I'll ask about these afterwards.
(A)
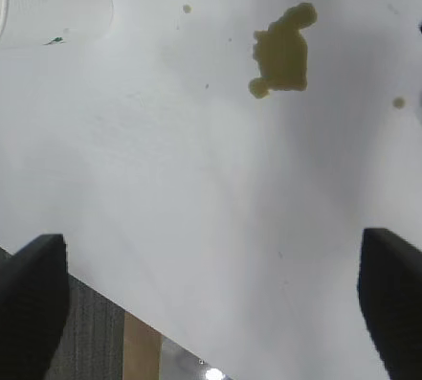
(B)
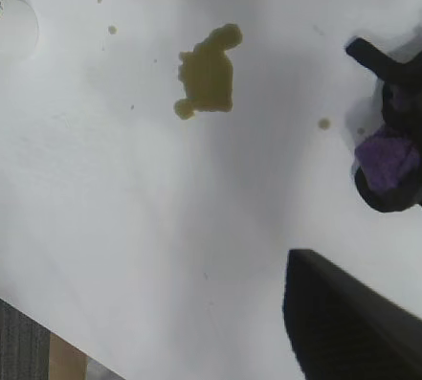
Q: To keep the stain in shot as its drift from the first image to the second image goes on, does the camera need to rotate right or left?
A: Left.
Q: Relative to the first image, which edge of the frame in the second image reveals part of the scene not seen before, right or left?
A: Right.
